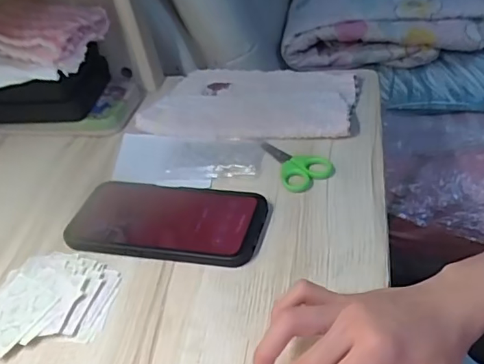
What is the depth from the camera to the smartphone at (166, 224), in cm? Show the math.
Edges: (73, 216), (265, 233)
True size parallel to the image plane ~ 16.6 cm
Apparent size = sqrt((265 - 73)**2 + (233 - 216)**2) = 193 px
Focal length ~ 510 px
Depth = focal length * true size / apparent size = 510 * 16.6 / 193 = 43.9 cm
